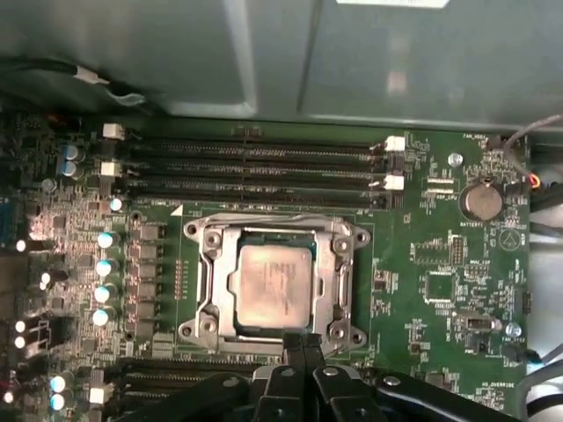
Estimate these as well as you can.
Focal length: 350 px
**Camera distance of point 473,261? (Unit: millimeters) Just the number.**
195

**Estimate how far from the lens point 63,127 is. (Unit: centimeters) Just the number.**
19.5

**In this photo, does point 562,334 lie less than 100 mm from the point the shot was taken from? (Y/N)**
N

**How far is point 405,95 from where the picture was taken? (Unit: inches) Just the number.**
6.3

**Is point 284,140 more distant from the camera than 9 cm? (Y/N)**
Y

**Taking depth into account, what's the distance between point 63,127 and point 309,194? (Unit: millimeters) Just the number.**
143

